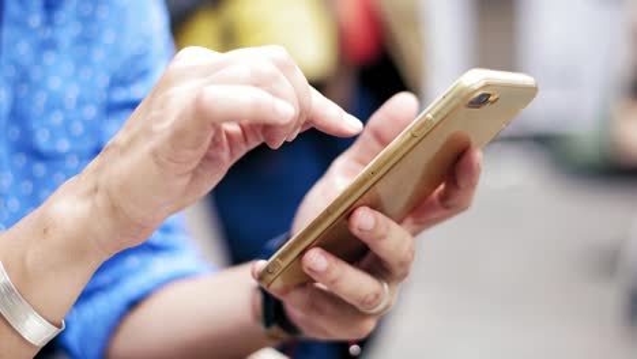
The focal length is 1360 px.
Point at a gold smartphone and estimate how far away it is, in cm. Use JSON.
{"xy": [409, 165], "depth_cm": 53.4}
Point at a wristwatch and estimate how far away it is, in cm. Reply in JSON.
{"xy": [276, 318], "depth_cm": 64.4}
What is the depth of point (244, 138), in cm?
52.0
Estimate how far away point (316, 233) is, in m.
0.544
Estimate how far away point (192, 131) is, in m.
0.463
